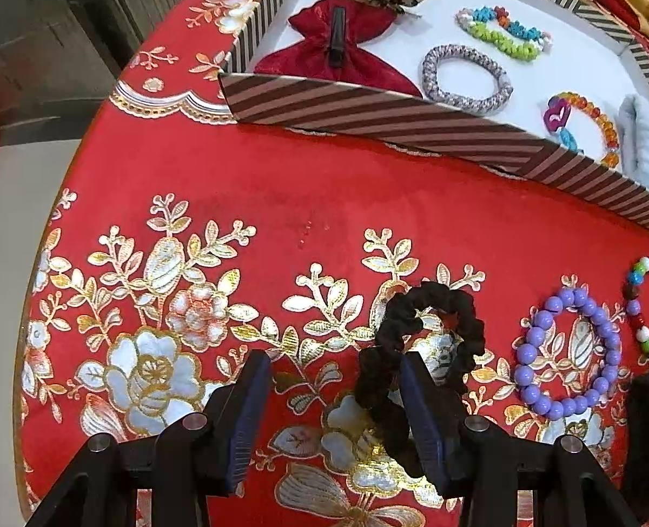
Q1. Any striped tray in view? Return a boolean.
A1. true

Q2. Of pixel 409,11 and pixel 61,266, which sits deeper in the scene?
A2. Comparing pixel 409,11 with pixel 61,266, the object at greater depth is pixel 409,11.

Q3. I'd like the distance from the camera to pixel 504,110. (Unit: cm)
A3. Judging by eye, pixel 504,110 is 15.9 cm from the camera.

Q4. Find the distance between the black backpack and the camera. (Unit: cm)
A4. I don't see a black backpack.

